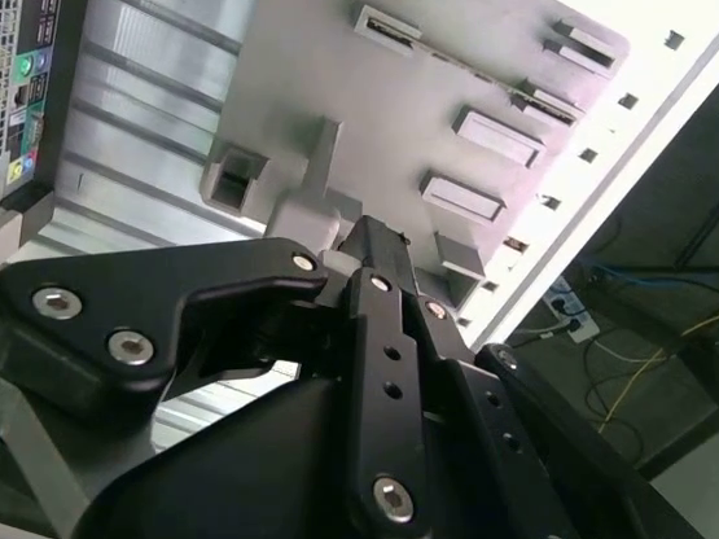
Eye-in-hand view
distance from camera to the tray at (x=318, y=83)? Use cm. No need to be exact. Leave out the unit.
32
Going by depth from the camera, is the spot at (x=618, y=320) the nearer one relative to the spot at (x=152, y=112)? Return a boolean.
False
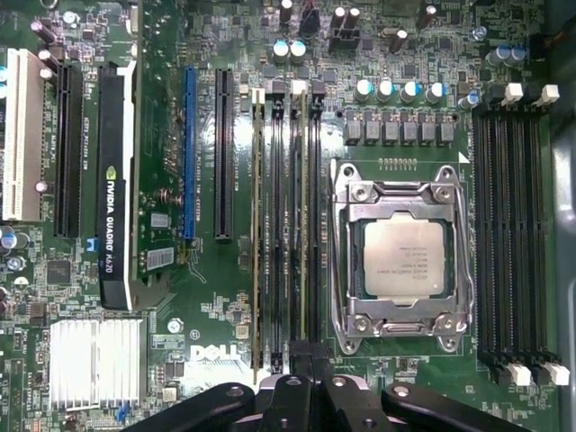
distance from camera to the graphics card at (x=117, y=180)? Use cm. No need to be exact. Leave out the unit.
12
